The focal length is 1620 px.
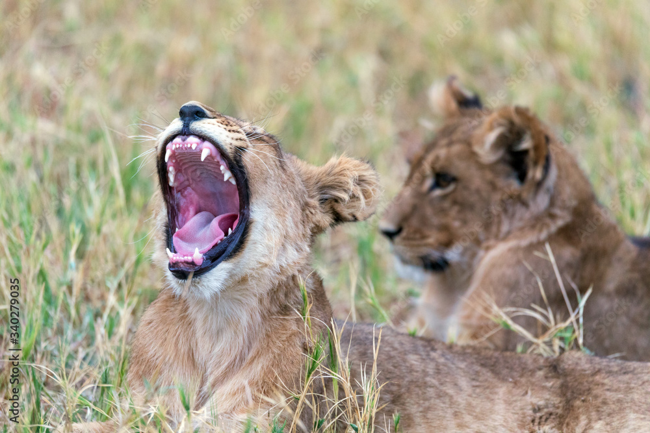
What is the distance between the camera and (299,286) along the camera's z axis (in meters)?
6.99

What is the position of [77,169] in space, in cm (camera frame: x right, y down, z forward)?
(-194, -37, 1274)

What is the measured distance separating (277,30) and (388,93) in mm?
1635

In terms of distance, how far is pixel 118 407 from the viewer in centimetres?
643

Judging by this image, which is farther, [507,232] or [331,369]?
[507,232]

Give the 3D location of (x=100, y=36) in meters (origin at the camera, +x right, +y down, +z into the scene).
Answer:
(-2.32, -1.86, 16.72)

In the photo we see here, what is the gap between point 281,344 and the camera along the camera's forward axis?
6.82 meters

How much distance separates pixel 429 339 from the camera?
342 inches

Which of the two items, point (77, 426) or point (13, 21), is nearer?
point (77, 426)

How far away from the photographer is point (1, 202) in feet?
33.0

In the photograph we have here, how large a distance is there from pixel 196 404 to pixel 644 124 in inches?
360

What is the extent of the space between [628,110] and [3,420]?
11.2 metres

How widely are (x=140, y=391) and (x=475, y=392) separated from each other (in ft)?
5.85

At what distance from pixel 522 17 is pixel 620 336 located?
35.7 ft

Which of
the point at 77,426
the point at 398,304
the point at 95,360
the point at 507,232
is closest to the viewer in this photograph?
the point at 77,426

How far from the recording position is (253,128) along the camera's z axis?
7.59 metres

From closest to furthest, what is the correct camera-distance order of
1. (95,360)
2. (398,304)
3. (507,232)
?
1. (95,360)
2. (507,232)
3. (398,304)

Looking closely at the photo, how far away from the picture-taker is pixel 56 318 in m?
8.84

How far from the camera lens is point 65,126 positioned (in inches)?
510

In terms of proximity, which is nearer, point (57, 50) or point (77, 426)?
point (77, 426)

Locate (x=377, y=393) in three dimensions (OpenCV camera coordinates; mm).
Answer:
(220, 736, 6730)

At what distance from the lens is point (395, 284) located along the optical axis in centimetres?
1335

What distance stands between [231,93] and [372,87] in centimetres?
200
